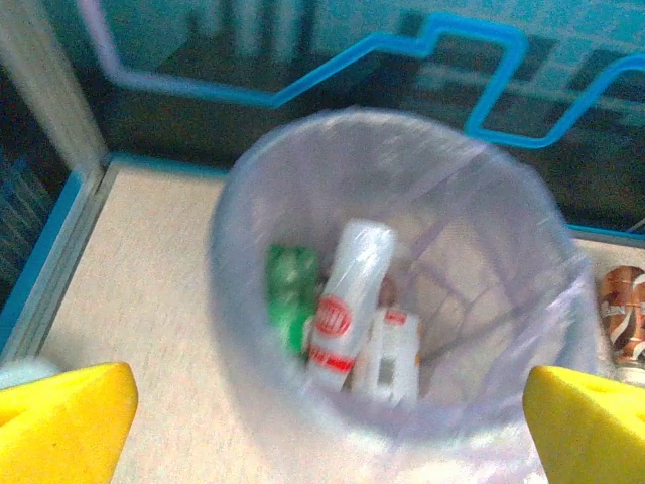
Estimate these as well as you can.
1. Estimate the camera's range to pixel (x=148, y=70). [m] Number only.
0.488
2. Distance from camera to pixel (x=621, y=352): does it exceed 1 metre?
No
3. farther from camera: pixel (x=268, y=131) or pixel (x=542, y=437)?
pixel (x=268, y=131)
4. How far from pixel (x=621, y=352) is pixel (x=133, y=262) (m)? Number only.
0.690
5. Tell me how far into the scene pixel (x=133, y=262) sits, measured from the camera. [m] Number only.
0.530
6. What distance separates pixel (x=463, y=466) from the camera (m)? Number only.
0.199
